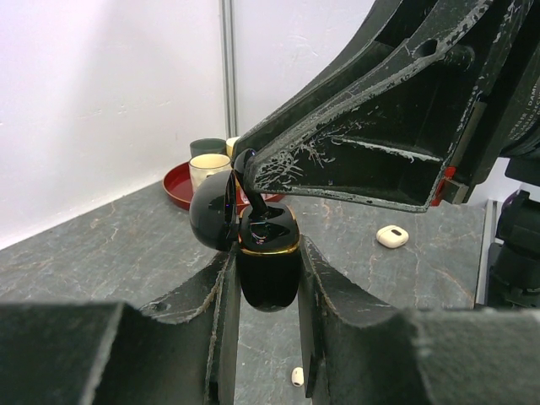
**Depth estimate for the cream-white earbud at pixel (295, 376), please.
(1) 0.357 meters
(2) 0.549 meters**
1

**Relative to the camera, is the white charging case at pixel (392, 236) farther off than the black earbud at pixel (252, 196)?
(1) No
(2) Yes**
2

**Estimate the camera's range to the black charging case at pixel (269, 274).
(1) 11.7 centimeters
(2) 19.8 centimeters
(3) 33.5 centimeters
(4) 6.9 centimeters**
1

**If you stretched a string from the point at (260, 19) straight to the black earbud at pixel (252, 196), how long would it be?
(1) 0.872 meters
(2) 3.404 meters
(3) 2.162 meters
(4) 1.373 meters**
1

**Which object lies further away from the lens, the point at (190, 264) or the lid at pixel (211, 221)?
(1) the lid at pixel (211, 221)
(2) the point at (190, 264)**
2

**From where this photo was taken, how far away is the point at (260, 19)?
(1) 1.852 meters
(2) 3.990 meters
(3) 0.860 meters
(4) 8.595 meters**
3

